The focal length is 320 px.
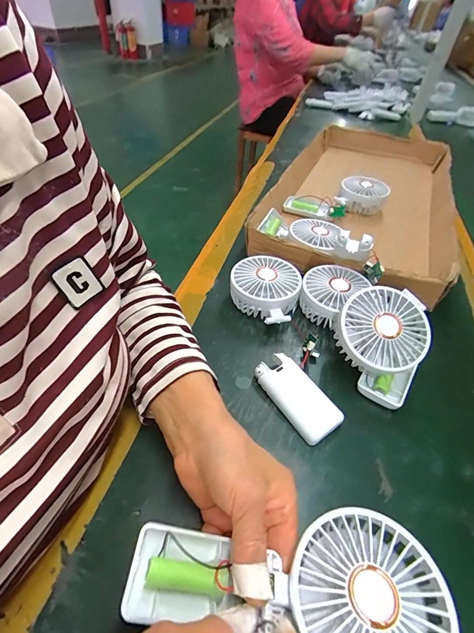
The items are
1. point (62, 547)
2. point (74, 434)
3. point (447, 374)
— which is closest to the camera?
point (74, 434)

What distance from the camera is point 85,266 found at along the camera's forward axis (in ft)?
0.654

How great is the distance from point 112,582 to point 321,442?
7.51 inches

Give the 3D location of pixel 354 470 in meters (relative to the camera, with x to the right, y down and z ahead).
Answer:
(0.103, 0.134, 0.280)

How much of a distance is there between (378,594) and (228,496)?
9.5cm

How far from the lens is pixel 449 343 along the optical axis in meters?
0.417

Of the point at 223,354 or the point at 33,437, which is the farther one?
the point at 223,354

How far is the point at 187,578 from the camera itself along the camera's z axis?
186 mm

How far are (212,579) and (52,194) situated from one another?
0.789 feet

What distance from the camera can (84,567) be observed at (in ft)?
0.731

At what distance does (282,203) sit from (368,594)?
56.5 centimetres

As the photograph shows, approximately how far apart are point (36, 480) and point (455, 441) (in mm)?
339

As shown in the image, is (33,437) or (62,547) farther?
(62,547)

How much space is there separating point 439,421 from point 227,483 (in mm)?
237

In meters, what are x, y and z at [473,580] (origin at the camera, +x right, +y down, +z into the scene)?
(0.170, 0.189, 0.231)

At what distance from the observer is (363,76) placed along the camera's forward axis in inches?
55.16

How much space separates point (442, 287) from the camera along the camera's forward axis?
39.0 cm

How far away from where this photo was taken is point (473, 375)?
35.9 centimetres

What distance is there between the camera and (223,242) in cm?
52.5

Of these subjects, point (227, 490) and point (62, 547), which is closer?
point (227, 490)

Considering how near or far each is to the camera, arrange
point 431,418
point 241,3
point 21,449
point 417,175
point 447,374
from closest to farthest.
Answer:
point 21,449 < point 431,418 < point 447,374 < point 417,175 < point 241,3

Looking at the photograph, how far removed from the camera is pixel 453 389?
34.9cm

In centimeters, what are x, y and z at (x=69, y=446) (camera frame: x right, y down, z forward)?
(-10.1, 7.8, 19.3)
